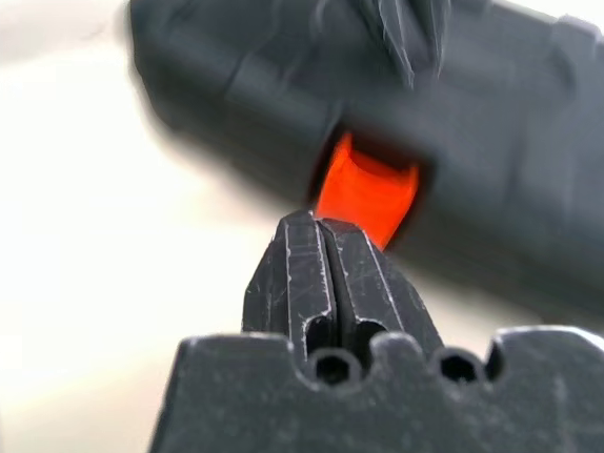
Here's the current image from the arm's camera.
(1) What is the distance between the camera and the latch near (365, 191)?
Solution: Roughly 0.124 meters.
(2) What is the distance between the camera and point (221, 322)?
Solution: Roughly 0.159 meters.
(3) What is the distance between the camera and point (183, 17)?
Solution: Roughly 0.146 meters.
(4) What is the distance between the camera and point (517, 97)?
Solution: Roughly 0.136 meters.
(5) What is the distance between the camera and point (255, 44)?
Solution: Roughly 0.140 meters.
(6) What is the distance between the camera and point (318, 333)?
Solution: Roughly 0.062 meters.
